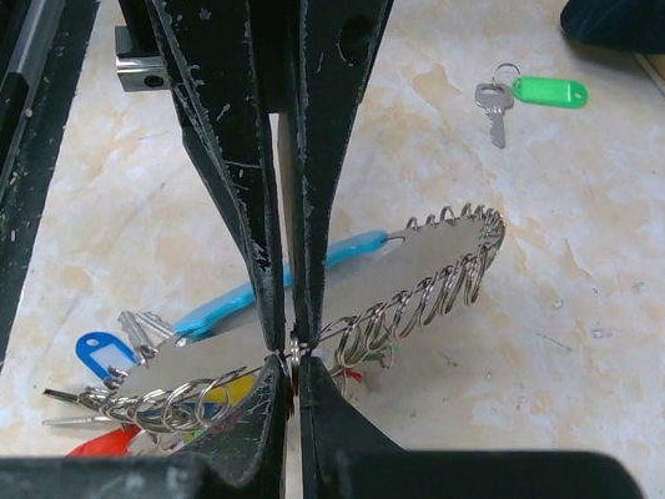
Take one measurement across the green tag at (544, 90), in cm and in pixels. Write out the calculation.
True size ≈ 4.9 cm
Edges: (511, 87), (587, 95)
Size in the image = √((587 - 511)² + (95 - 87)²) = 76 px
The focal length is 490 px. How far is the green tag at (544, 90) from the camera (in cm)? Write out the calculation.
Distance = focal length × true size / size in the image = 490 × 4.9 / 76 = 31.6 cm
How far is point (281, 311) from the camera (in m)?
0.132
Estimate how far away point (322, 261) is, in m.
0.128
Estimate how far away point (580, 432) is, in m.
0.231
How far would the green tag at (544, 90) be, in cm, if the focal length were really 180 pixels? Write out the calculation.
Distance = focal length × true size / size in the image = 180 × 4.9 / 76 = 11.6 cm
